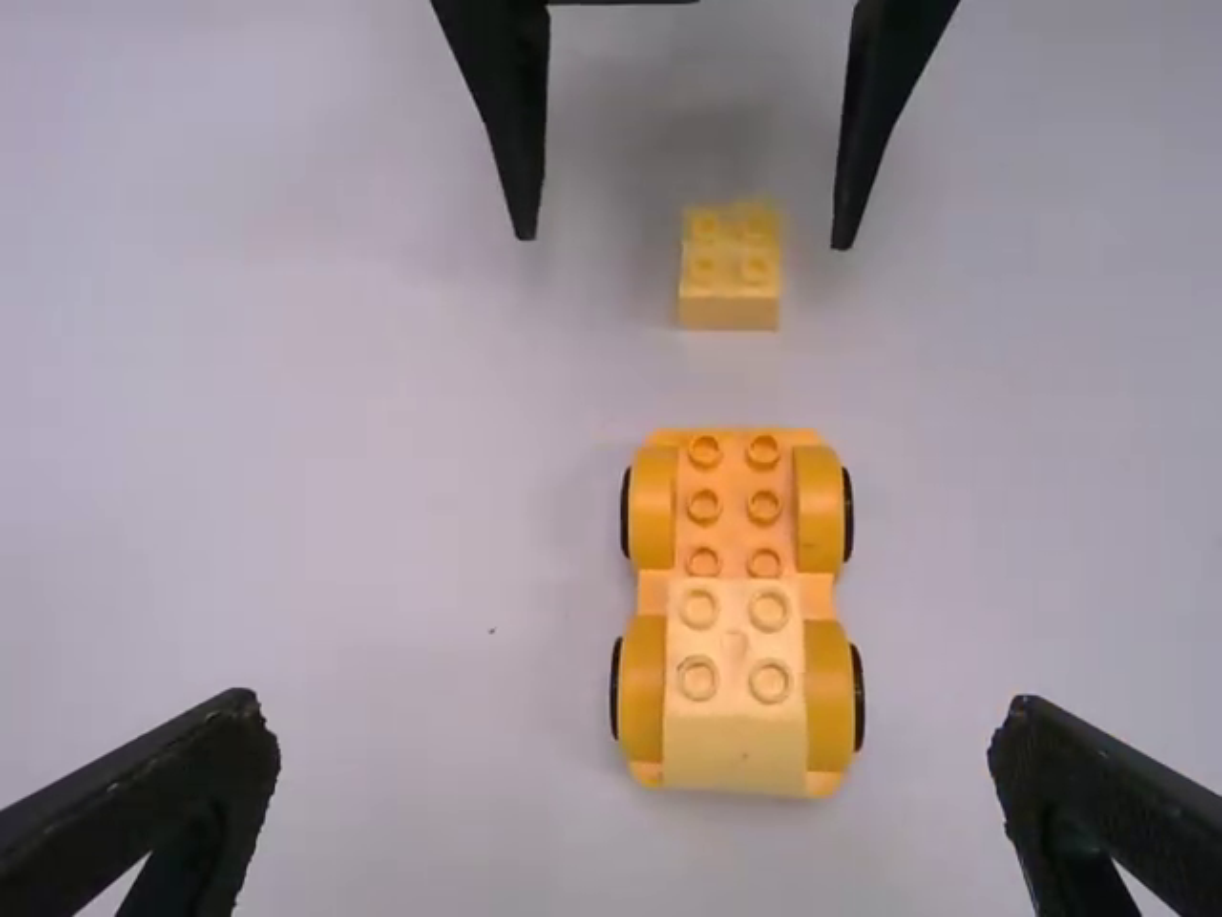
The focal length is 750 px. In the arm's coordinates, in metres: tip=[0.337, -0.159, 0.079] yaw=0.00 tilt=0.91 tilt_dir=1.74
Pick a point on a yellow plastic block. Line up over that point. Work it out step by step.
Yellow plastic block: at (732, 243)
Going straight down, the gripper lands at: (700, 765)
Offset right in the picture ≈ 0.015 m
Offset up in the picture ≈ 0.153 m
Picture right, in the arm's axes = (cos(yaw), sin(yaw)) = (cos(0.00), sin(0.00)) = (1.000, 0.000)
Picture up, in the arm's axes = (-sin(yaw), cos(yaw)) = (0.000, 1.000)
Move = offset right × picture right + offset up × picture up = 0.015 × (1.000, 0.000) + 0.153 × (0.000, 1.000) = (0.015, 0.153) m
Goal = tip + move = (0.337, -0.159) + (0.015, 0.153) = (0.352, -0.006) m
Length of the move = √(0.015² + 0.153²) = 0.154 m
Lined up already (within 0.02 m)? 0.154 ≥ 0.02, so no
